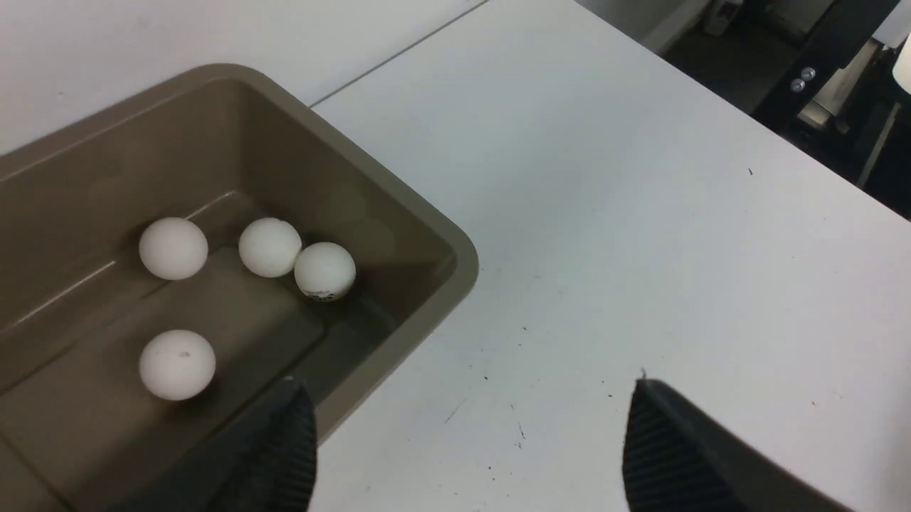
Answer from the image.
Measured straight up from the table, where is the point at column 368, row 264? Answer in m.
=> 0.026
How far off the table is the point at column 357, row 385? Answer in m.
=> 0.084
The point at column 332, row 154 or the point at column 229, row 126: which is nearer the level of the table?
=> point at column 229, row 126
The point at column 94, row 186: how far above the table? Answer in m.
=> 0.069
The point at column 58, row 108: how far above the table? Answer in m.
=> 0.108
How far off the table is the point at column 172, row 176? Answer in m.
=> 0.042
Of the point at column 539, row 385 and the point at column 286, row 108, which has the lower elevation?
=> point at column 539, row 385
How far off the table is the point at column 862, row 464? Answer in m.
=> 0.000
